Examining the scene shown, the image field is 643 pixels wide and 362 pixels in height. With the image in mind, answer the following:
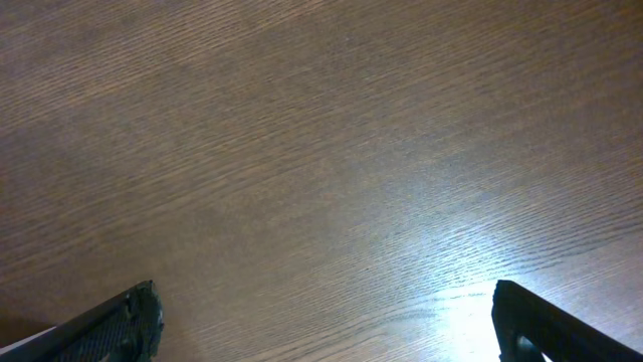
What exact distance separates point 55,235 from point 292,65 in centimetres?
22.9

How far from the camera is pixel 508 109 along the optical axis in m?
0.27

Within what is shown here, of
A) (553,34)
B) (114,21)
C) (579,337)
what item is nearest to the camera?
(579,337)

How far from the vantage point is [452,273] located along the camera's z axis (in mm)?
287

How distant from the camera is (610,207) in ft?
0.95

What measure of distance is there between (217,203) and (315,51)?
0.464 feet

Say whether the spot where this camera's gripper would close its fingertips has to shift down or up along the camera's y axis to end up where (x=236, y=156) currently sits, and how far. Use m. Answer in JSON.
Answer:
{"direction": "up", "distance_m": 0.053}

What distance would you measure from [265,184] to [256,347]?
0.14m

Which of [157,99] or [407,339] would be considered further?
[407,339]

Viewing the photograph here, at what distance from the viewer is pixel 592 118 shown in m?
0.28

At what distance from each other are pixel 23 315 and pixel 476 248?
15.05 inches

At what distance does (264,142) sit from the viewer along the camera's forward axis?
256mm

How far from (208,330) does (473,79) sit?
0.996 ft

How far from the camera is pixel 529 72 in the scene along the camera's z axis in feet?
0.87

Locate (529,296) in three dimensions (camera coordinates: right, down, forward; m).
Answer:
(0.050, 0.028, 0.077)

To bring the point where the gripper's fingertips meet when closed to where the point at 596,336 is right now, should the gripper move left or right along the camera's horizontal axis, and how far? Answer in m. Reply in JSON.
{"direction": "right", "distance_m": 0.052}

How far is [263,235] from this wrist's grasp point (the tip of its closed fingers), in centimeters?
17.9

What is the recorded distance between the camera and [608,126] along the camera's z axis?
0.28 m

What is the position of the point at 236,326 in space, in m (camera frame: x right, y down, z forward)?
(-0.070, 0.126, 0.279)

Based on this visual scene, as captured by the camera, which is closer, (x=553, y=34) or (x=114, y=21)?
(x=114, y=21)

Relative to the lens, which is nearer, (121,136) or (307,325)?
(121,136)

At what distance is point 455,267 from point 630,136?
18.9 centimetres

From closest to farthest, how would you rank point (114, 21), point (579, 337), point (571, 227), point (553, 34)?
point (579, 337), point (114, 21), point (553, 34), point (571, 227)

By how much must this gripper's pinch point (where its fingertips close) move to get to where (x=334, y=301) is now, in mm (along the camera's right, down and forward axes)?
(14, 70, 188)

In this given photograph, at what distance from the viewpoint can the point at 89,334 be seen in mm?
71

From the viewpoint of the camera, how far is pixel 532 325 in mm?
72

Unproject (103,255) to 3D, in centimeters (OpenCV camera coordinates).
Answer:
(-17.3, 6.1, 26.0)
